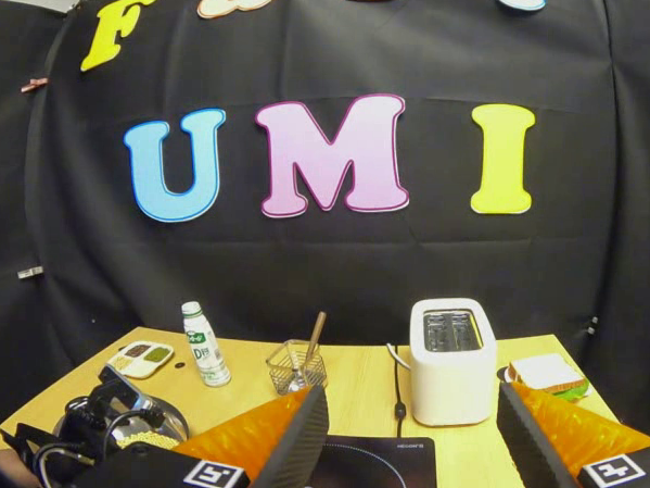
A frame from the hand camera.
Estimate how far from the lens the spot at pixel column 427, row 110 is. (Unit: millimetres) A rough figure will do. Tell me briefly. I'd say 786 mm.
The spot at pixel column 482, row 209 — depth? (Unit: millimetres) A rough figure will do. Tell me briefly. 821 mm, roughly.
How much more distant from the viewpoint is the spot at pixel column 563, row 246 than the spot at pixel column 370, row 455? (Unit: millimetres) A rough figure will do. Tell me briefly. Just about 425 mm.
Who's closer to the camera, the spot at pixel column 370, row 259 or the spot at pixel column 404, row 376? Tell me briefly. It looks like the spot at pixel column 404, row 376 is nearer.
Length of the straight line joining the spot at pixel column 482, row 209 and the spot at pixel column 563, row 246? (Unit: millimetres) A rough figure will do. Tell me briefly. The distance is about 280 mm.
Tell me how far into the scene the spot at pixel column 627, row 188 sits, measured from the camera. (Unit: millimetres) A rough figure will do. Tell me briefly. Roughly 693 mm.
